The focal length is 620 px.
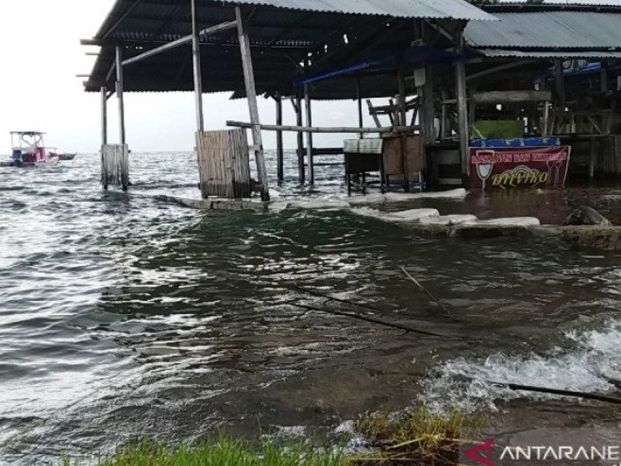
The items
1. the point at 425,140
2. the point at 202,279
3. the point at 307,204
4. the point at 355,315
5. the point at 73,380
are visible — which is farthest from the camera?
the point at 425,140

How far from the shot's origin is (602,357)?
4.29m

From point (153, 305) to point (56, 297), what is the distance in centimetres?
136

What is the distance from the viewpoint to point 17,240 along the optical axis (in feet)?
38.5

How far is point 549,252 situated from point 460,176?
8.33 metres

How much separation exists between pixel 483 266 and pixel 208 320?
3555 millimetres

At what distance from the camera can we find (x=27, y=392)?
420cm

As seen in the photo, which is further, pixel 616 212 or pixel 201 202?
pixel 201 202

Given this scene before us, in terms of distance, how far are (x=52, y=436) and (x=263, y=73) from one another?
67.9 ft

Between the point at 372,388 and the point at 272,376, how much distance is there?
2.32ft

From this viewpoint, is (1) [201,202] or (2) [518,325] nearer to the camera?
(2) [518,325]

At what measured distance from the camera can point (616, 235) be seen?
27.2 feet

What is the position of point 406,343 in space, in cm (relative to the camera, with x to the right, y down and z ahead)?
(74, 85, 473)

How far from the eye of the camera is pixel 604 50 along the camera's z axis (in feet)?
56.2

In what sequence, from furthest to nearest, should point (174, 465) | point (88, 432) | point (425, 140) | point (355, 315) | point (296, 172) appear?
point (296, 172), point (425, 140), point (355, 315), point (88, 432), point (174, 465)

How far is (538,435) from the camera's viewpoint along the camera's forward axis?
291 cm

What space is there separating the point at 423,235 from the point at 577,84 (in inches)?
630

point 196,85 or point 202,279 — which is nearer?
point 202,279

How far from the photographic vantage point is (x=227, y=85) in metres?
24.0

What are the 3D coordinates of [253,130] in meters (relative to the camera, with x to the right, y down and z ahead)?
(-1.26, -2.29, 13.79)

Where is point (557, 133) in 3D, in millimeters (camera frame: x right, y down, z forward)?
(7049, -2825, 17452)

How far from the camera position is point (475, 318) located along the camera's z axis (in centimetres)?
535

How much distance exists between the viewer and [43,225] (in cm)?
1394
